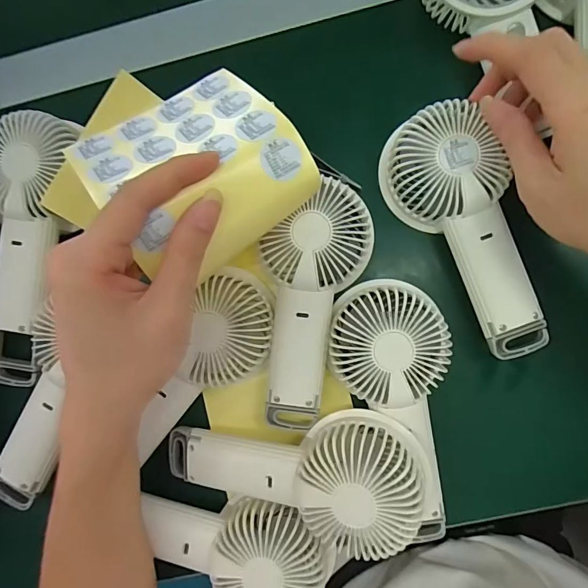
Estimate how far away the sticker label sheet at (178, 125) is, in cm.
22.5
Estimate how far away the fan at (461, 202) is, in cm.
28.2
